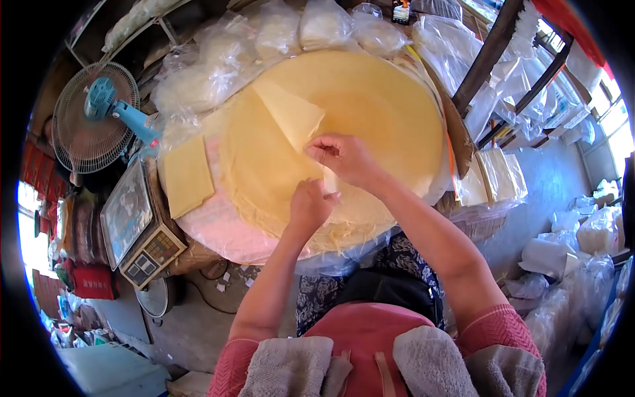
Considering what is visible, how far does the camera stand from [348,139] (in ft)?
0.92

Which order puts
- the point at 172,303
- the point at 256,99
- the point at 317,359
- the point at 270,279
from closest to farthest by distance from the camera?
the point at 317,359 < the point at 270,279 < the point at 256,99 < the point at 172,303

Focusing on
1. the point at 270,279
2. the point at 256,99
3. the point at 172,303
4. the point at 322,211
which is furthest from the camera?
the point at 172,303

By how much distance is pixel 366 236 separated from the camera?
0.43 m

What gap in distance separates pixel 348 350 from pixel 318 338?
59 millimetres

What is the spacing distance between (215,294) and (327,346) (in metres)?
0.93

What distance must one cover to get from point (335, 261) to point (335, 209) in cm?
12.4

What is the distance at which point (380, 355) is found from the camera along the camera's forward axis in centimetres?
20.9

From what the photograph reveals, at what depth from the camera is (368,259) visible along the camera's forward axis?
53.0 cm

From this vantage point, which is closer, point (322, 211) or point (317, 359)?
point (317, 359)

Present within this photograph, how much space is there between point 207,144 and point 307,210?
367 millimetres

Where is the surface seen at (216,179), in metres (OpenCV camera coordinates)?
(-0.275, -0.054, 0.444)

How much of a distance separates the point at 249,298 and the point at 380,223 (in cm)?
29.7

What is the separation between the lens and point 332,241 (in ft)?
1.39

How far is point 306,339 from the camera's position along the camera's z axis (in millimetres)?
216

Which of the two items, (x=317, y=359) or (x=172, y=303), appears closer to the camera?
(x=317, y=359)

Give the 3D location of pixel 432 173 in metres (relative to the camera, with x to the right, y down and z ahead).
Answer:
(0.248, -0.069, 0.441)

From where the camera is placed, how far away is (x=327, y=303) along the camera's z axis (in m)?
0.45

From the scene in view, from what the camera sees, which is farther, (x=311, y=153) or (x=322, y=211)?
(x=322, y=211)

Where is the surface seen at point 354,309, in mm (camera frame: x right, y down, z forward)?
(47, 201, 341)

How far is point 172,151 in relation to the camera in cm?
46.0

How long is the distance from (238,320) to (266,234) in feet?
0.64

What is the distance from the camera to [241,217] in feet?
1.38
